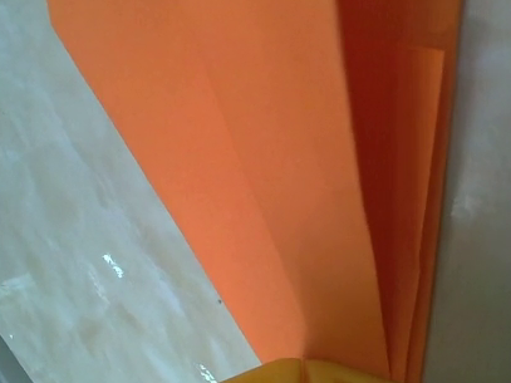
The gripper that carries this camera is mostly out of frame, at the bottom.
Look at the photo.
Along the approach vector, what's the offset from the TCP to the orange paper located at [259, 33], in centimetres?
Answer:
1.0cm ahead.
